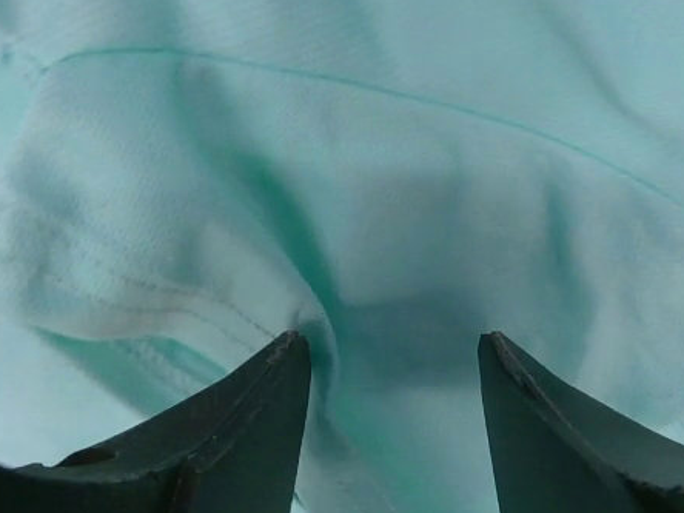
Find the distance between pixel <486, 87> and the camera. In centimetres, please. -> approx. 12.7 cm
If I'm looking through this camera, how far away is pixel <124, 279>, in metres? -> approx. 0.145 m
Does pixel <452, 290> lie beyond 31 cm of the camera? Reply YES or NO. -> NO
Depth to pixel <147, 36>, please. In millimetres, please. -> approx. 130 mm
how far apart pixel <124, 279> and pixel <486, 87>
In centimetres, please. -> approx. 9.2 cm
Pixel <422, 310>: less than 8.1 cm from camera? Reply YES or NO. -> NO
